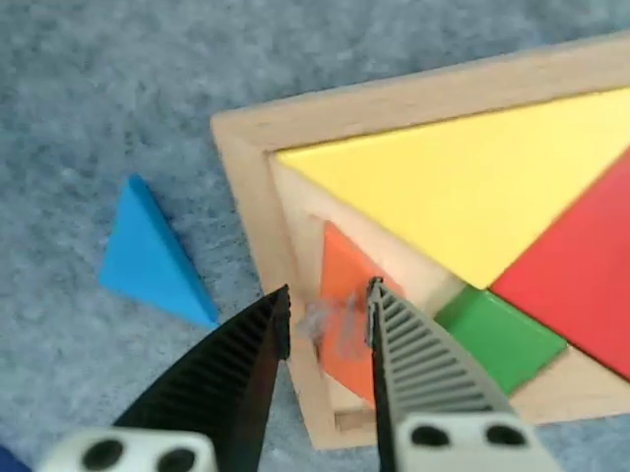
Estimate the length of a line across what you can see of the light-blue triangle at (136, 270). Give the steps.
Real span ~ 2.3 cm
Endpoints: (108, 287), (181, 246)
Apparent span = sqrt((181 - 108)**2 + (287 - 246)**2) = 84 px
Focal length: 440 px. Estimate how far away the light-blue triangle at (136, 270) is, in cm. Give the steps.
Depth = focal length * real span / apparent span = 440 * 2.3 / 84 = 12.0 cm
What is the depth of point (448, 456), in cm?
6.9
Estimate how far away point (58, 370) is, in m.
0.15
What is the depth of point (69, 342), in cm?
14.7
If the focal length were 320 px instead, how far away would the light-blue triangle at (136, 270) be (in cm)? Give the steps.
Depth = focal length * real span / apparent span = 320 * 2.3 / 84 = 8.8 cm
